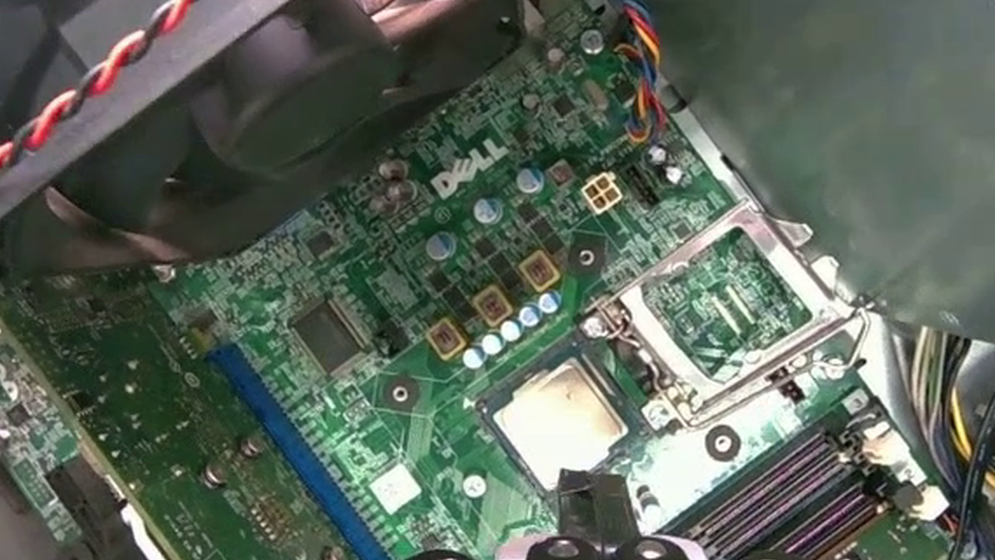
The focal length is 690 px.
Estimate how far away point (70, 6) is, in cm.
8.4
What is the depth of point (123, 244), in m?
0.13
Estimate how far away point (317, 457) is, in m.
0.23
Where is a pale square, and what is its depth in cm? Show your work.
Position in the image: (560, 410)
Edge pixels: (518, 454), (603, 392)
Size in the image = sqrt((603 - 518)**2 + (454 - 392)**2) = 105 px
Real size ~ 3.4 cm
Distance = focal length * real size / size in the image = 690 * 3.4 / 105 = 22.3 cm
